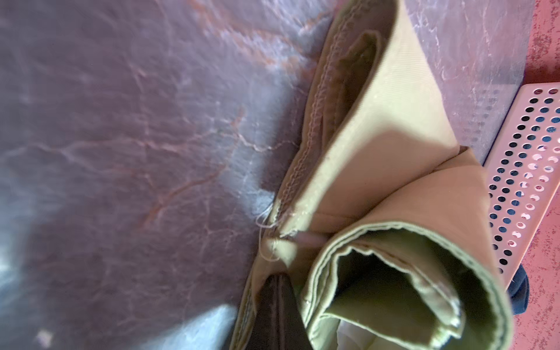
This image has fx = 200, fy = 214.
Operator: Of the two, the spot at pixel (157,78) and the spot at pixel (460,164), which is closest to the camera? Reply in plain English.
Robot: The closer one is the spot at pixel (157,78).
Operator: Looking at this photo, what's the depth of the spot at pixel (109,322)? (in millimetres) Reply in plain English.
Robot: 60 mm, roughly.
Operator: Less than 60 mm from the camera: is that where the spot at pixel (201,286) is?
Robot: no
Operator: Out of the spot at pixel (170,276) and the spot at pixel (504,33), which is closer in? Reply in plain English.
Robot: The spot at pixel (170,276) is the nearer one.
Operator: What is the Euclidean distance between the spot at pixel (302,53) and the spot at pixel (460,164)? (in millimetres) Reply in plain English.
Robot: roughly 143 mm
